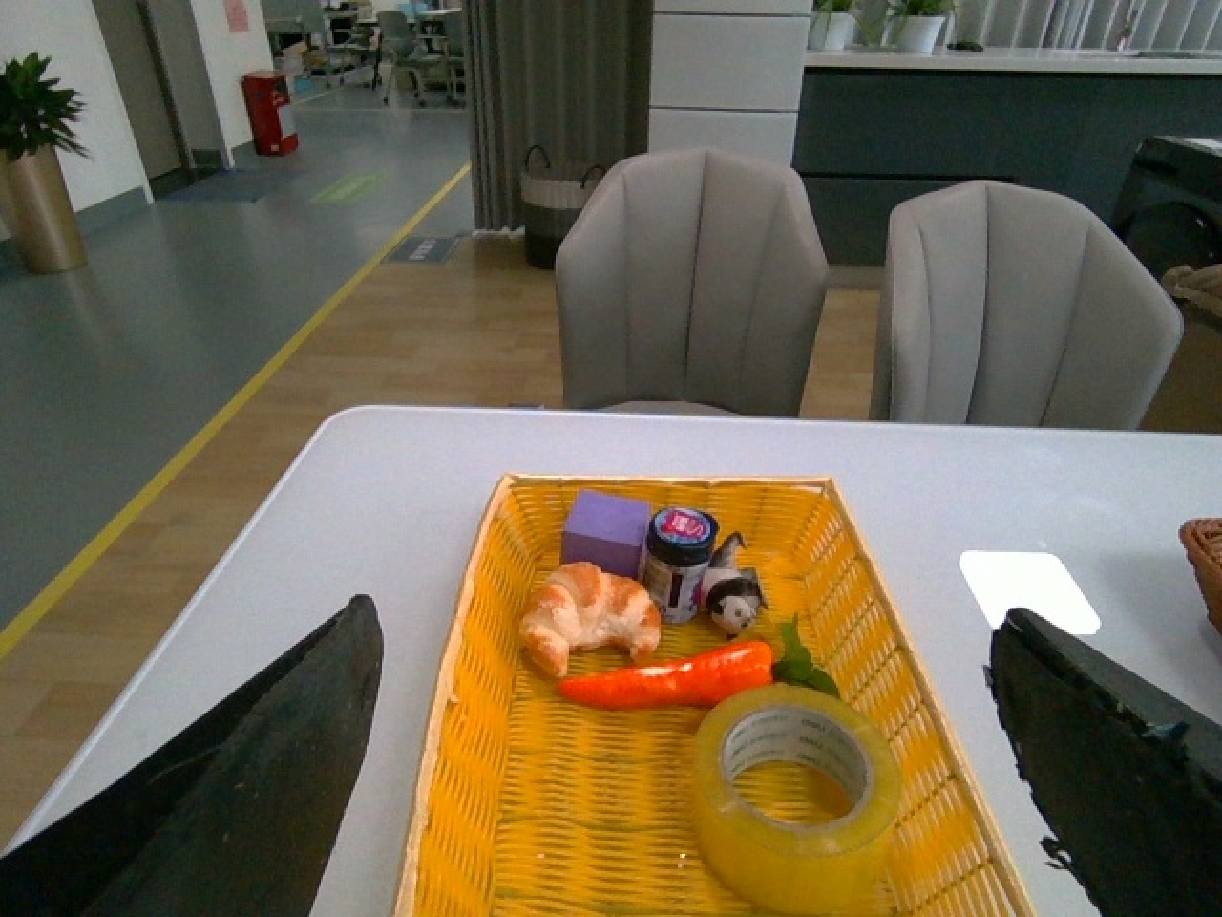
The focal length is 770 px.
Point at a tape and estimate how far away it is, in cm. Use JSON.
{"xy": [791, 868], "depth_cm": 37.7}
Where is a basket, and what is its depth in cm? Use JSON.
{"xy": [1198, 533], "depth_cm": 59.0}
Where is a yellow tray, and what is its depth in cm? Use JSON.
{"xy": [554, 810], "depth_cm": 43.6}
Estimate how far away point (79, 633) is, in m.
1.60
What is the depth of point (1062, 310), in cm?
111.1
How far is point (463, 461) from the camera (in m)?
0.79
